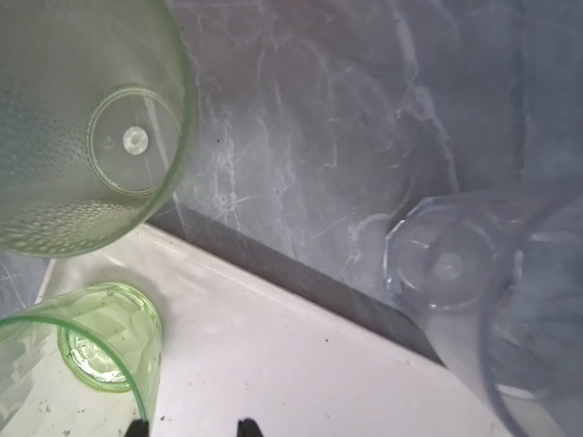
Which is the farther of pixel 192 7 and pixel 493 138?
pixel 493 138

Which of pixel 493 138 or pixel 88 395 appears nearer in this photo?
pixel 88 395

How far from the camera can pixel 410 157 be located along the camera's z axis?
20.1cm

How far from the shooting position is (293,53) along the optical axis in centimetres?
18.7

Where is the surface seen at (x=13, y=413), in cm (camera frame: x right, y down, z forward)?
(-11.4, 7.6, 12.4)

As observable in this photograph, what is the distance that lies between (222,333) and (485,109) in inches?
6.51

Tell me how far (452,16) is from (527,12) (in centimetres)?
3.4

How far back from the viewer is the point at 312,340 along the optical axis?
19.7cm

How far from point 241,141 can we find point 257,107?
0.058 ft

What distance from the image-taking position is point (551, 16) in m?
0.207

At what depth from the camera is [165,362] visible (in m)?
0.184

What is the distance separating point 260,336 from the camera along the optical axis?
19.2 cm

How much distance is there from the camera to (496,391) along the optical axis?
118 mm

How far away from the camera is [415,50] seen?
198 millimetres

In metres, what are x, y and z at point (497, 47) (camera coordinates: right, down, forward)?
(0.092, -0.075, 0.204)

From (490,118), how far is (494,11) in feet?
0.150

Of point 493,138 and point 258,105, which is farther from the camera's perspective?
point 493,138

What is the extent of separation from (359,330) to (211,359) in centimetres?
7.7

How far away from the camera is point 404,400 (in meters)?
0.208

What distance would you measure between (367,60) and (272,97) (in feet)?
0.158

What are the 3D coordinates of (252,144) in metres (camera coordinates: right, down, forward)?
(-0.022, -0.035, 0.187)
